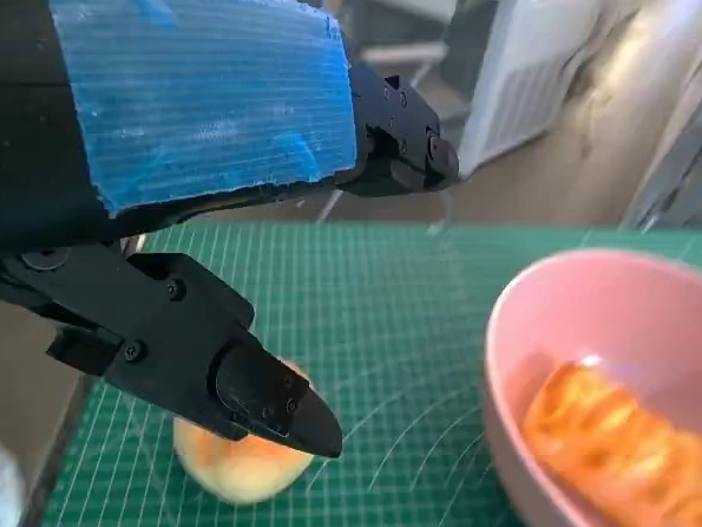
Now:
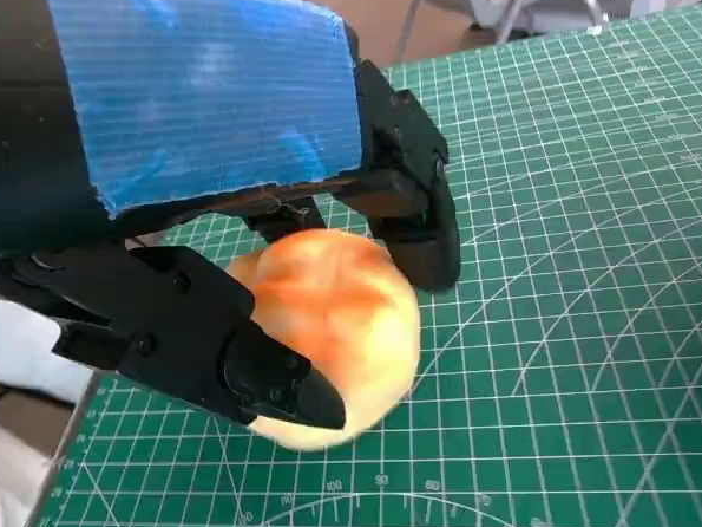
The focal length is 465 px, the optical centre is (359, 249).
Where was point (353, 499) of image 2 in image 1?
out of view
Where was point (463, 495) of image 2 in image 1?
out of view
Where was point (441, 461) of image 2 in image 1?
out of view
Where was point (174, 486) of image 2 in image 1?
out of view
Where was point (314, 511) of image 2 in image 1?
out of view
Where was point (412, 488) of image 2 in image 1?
out of view
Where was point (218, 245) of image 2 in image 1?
hidden
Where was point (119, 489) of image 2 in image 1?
out of view
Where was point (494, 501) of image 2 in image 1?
out of view
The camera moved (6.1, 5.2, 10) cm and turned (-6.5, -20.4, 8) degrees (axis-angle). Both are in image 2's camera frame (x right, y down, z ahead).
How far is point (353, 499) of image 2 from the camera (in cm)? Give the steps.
Match in image 1: out of view, so can't triangulate
Depth ≈ 14.4 cm
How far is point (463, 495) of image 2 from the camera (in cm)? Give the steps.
Match in image 1: out of view, so can't triangulate
Depth ≈ 13.7 cm
